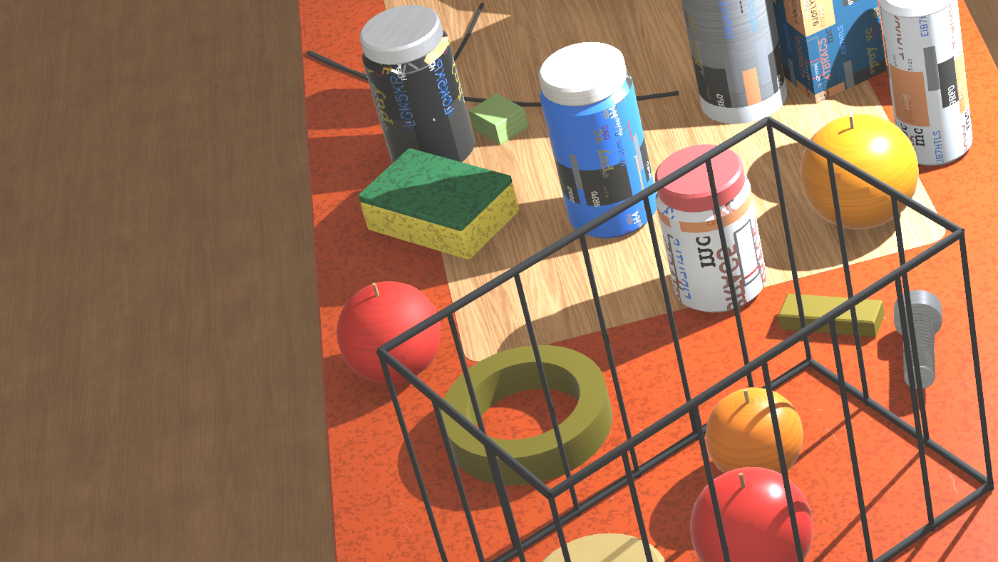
camera depth of the block at (498,118) = 188 cm
the point at (244,50) → the sponge at (439,203) length = 196 cm
the jar at (415,83) depth from viewpoint = 181 cm
the bolt at (924,332) compared to the point at (247,197), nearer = The bolt at (924,332)
depth to the sponge at (439,203) = 178 cm
the point at (264,444) camera distance = 296 cm
